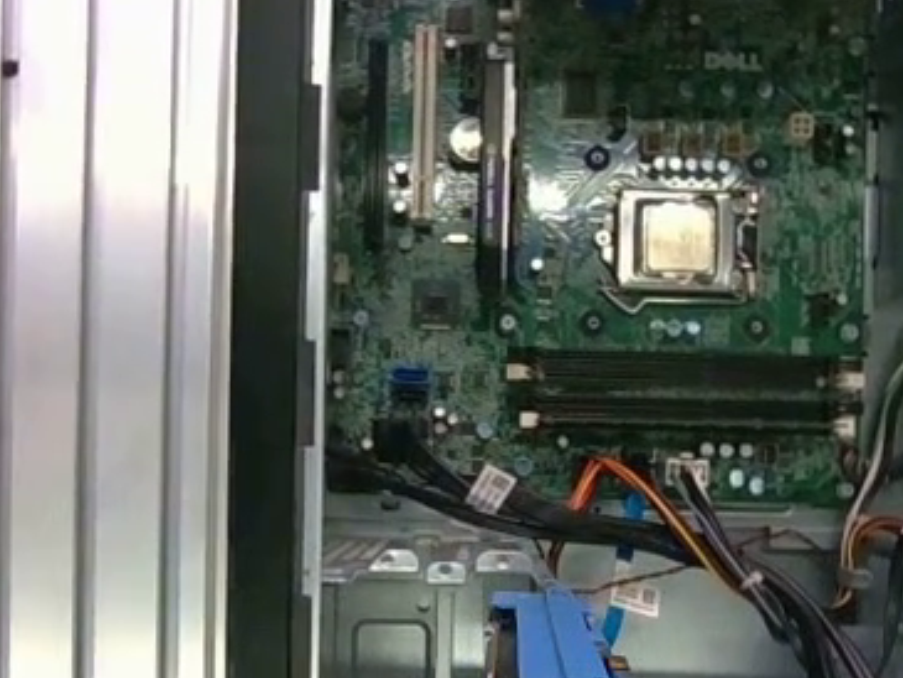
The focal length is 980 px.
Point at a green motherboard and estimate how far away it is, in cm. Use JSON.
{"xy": [597, 231], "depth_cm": 44.9}
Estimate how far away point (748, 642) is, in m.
0.474
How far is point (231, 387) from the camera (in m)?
0.288
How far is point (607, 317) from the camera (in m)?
0.449
